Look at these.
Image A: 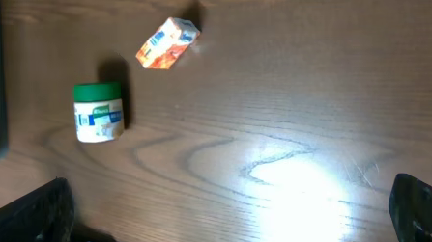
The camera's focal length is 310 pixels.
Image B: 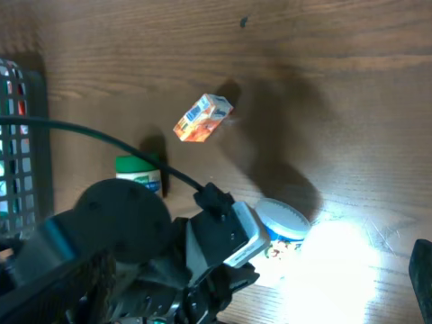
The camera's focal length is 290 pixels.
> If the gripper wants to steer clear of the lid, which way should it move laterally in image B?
left
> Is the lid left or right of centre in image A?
left
